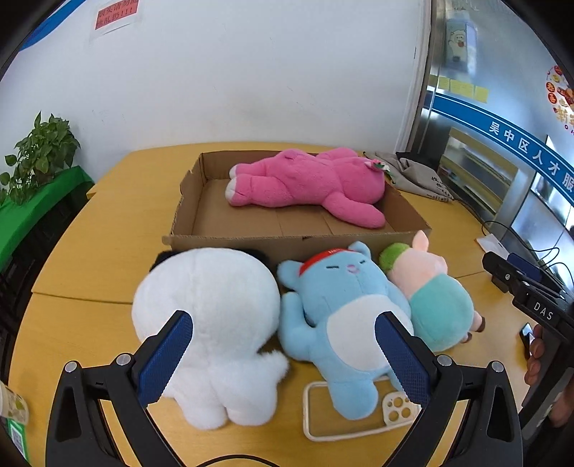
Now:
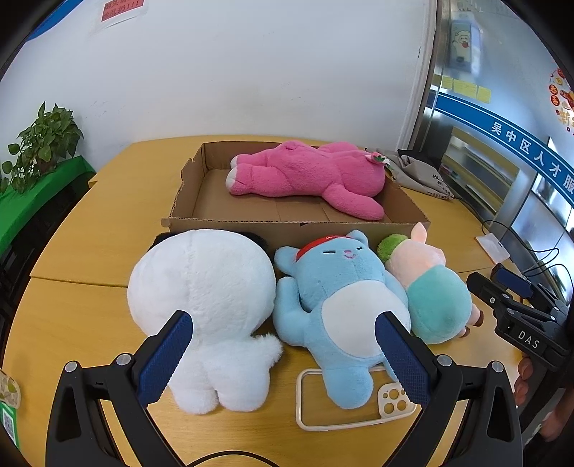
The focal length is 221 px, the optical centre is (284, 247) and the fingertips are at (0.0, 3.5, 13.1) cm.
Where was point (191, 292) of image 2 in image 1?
[198, 315]
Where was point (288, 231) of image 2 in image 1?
[291, 245]
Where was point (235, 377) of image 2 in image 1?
[243, 394]
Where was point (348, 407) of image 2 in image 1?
[354, 418]
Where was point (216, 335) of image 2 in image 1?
[225, 356]
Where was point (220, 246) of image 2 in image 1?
[225, 267]
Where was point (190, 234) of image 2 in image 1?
[193, 254]
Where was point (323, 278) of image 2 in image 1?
[327, 293]
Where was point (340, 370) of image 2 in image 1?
[346, 384]
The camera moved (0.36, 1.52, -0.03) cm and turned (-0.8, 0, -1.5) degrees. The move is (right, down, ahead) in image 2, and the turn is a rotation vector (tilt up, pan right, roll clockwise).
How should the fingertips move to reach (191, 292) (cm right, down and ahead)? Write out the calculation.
In image 1: (198, 315)
Lens distortion: too large to triangulate
Depth by eye ~ 16.7 cm
Right of the camera ~ -7.6 cm
Down from the camera ~ 3.6 cm
Offset = (right, down, depth) - fingertips = (-7.6, 3.6, 16.7) - (0.0, 3.5, 13.1) = (-7.6, 0.1, 3.6) cm
Between the fingers? no
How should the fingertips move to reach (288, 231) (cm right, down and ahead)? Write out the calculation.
In image 1: (291, 245)
Lens distortion: small
Without the rotation = (291, 245) rotated by (0.8, 0, 1.5) degrees = (291, 242)
Disparity in y = 242 - 231 = 11 px
Pixels from centre = 242 - 247 = -5 px
Depth = (focal length * move down - pixels from centre * move ahead) / disparity = (221 * 1.52 - (-5) * (-0.03)) / 11 = (335.92 - 0.15) / 11 = 335.77 / 11 = 30.5 cm
Right of the camera = (x - centre x) * depth / focal length = (288 - 284) * 30.5 / 221 = 0.6 cm
Down from the camera = (y - centre y) * depth / focal length = (231 - 247) * 30.5 / 221 = -2.2 cm
Offset = (right, down, depth) - fingertips = (0.6, -2.2, 30.5) - (0.0, 3.5, 13.1) = (0.6, -5.7, 17.4) cm
Between the fingers? no
